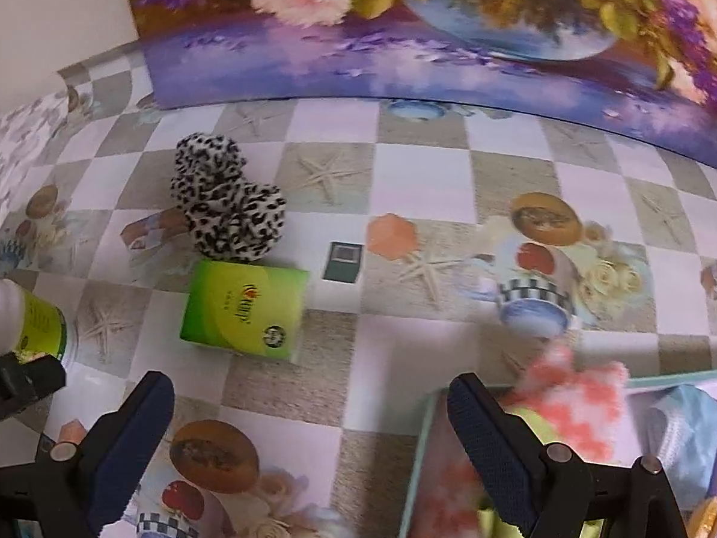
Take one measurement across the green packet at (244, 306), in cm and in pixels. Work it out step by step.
Actual size ~ 4.6 cm
Edge pixels: (236, 351), (252, 265)
Size in the image = sqrt((252 - 236)**2 + (351 - 265)**2) = 87 px
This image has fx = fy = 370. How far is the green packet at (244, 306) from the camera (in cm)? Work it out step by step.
Distance = focal length * actual size / size in the image = 370 * 4.6 / 87 = 19.6 cm
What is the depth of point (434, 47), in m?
0.224
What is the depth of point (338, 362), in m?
0.189
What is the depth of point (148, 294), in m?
0.229
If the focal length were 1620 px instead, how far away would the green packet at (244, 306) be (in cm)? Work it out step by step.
Distance = focal length * actual size / size in the image = 1620 * 4.6 / 87 = 85.7 cm
